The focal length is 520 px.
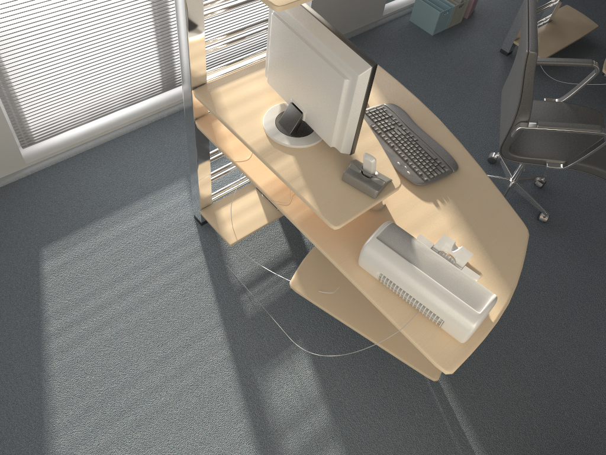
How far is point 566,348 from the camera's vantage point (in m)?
2.55

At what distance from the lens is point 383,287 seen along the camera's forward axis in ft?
5.85

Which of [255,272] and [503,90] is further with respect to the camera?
[503,90]

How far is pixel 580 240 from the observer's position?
9.79ft

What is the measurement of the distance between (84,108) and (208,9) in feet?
2.95

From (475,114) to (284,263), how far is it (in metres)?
1.83

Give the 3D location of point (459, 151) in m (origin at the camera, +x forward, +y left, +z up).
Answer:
(2.24, -0.67, 0.32)

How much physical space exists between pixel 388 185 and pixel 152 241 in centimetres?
136

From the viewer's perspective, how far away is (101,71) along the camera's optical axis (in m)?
2.83

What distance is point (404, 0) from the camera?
14.1 feet

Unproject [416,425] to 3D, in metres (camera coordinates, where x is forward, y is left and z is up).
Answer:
(2.25, -0.49, -0.85)

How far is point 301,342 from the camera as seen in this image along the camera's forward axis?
2.42m

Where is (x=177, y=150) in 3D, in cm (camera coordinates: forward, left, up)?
(307, 73, 45)

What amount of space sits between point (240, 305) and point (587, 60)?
215 centimetres

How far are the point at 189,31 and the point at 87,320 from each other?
4.43 feet

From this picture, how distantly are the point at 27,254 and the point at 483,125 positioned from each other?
284 centimetres

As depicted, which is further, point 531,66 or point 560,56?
point 560,56

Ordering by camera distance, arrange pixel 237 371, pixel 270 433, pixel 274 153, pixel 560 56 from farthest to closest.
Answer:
1. pixel 560 56
2. pixel 237 371
3. pixel 270 433
4. pixel 274 153

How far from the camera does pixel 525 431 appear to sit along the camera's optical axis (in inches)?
89.9

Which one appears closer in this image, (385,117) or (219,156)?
(385,117)

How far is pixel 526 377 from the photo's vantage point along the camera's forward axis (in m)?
2.44

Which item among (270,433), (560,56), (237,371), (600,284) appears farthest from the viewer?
(560,56)

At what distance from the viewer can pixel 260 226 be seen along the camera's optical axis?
2.63m
